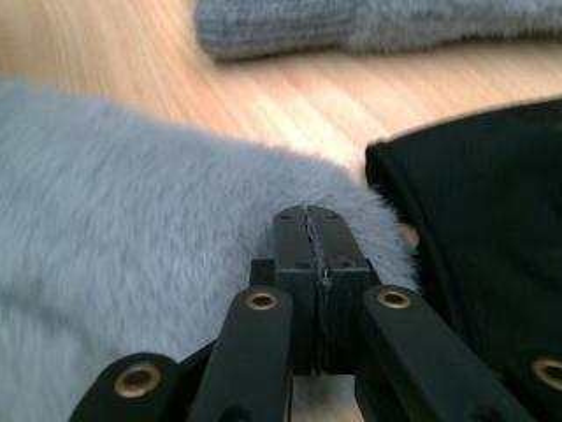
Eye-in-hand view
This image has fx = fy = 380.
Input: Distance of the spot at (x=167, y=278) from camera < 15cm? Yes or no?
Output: Yes
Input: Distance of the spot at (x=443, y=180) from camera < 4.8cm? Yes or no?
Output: No
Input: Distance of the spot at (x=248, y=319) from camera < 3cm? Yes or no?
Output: No
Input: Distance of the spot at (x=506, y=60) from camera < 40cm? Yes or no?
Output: Yes
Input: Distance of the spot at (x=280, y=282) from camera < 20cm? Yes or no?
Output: Yes
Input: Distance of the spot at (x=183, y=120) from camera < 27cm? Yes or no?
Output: Yes
